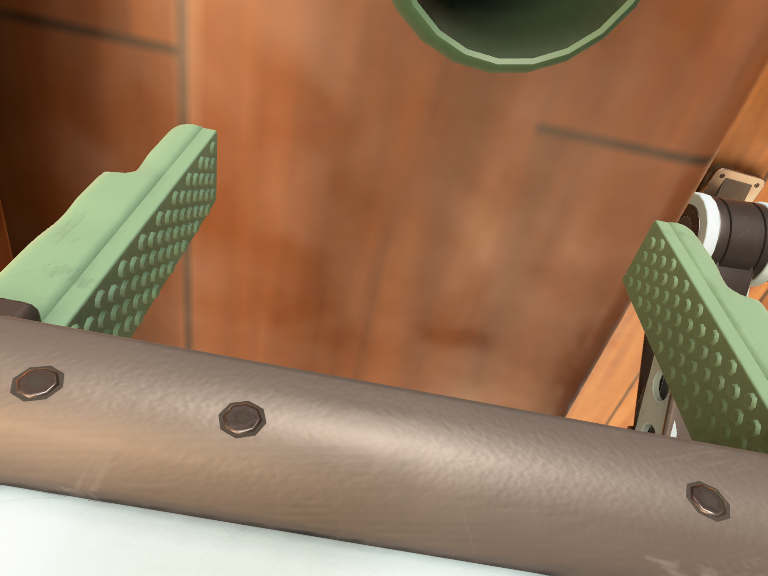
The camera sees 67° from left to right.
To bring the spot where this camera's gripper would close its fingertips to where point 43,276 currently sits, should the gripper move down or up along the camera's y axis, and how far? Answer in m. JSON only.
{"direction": "down", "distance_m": 0.019}

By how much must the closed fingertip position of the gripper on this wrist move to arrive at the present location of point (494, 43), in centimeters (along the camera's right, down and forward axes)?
(1.5, -4.1, -0.5)

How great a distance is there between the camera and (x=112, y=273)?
0.096 m

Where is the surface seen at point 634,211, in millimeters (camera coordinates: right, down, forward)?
(107, -33, 250)

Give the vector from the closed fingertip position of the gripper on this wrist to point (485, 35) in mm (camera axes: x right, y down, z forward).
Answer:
(14, -46, 2)

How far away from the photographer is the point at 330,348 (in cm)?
31.0

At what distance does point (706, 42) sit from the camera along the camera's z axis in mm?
208

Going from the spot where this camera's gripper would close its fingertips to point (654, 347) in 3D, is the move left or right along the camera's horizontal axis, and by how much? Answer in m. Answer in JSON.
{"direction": "right", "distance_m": 0.050}

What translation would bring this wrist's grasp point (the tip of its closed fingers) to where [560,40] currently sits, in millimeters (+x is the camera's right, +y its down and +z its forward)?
(29, -37, -15)

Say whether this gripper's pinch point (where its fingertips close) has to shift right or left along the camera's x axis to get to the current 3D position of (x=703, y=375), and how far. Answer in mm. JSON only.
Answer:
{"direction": "right", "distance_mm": 51}

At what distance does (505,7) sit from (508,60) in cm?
7.1

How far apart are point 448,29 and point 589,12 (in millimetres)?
33

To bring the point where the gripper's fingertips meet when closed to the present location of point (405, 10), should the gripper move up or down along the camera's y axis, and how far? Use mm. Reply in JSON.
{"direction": "up", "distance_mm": 37}

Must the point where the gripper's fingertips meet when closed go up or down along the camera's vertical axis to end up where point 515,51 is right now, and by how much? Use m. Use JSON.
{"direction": "up", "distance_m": 0.036}

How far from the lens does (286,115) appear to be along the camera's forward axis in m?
0.235

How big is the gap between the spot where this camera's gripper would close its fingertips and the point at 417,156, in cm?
9.7

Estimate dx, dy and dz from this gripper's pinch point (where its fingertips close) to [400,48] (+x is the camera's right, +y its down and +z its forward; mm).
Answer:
(-6, -69, 66)

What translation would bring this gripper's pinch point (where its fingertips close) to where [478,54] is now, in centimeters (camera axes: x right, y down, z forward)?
(0.7, -2.8, -3.0)

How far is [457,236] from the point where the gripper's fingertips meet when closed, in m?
0.115
